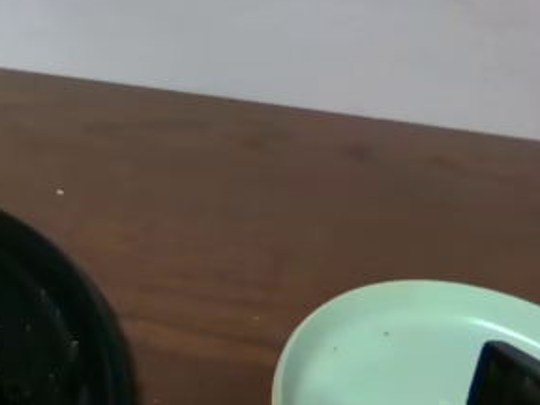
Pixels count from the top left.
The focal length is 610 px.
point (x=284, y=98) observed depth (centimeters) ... 61.4
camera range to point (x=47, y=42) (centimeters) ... 56.7
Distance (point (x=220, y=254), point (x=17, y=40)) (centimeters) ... 33.2
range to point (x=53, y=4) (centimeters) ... 54.7
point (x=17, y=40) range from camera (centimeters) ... 56.4
